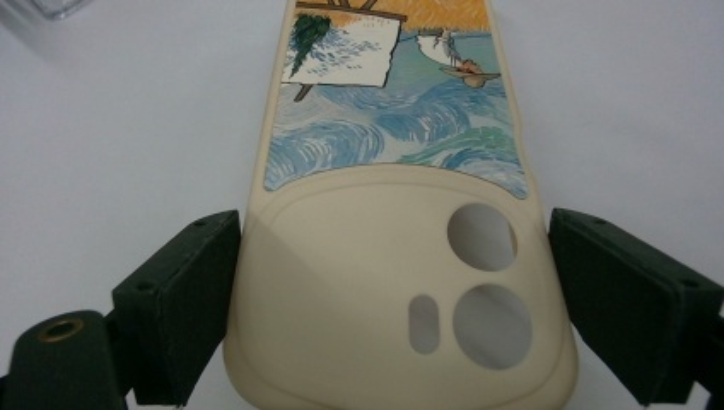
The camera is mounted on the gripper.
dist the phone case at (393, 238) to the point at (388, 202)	0.8 centimetres
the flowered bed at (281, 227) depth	flowered bed not found
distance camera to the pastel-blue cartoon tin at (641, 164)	not in frame
